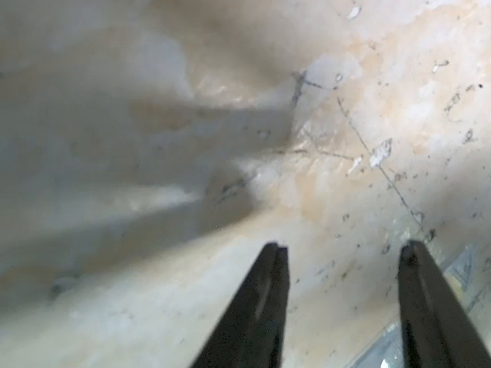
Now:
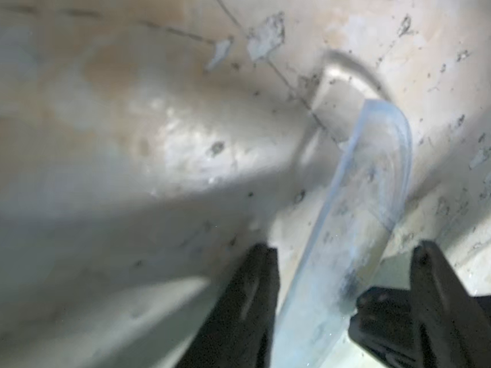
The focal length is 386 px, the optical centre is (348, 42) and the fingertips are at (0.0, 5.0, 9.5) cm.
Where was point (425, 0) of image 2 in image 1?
[484, 118]
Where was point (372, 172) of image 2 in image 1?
[432, 235]
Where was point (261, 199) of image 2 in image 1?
[363, 249]
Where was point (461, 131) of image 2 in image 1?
out of view
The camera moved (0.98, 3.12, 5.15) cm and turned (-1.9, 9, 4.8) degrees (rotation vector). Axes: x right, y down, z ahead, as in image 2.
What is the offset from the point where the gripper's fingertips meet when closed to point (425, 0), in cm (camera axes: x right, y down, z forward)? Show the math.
Match in image 1: (484, 118)
Lens distortion: small, but non-square pixels can throw off triangulation
Depth ≈ 11.1 cm
Right of the camera = (x - centre x) · depth / focal length = (425 - 348) · 11.1 / 386 = 2.2 cm
Down from the camera = (y - centre y) · depth / focal length = (0 - 42) · 11.1 / 386 = -1.2 cm
Offset = (right, down, depth) - fingertips = (2.2, -1.2, 11.1) - (0.0, 5.0, 9.5) = (2.2, -6.2, 1.6) cm
If I closed now, would that point be between the fingertips? no
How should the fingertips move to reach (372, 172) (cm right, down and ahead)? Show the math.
Match in image 1: (432, 235)
Lens distortion: small, but non-square pixels can throw off triangulation
Depth ≈ 11.8 cm
Right of the camera ≈ 0.7 cm
Down from the camera ≈ 3.7 cm
Offset = (right, down, depth) - fingertips = (0.7, 3.7, 11.8) - (0.0, 5.0, 9.5) = (0.7, -1.3, 2.3) cm
If I closed now, would that point be between the fingertips? no
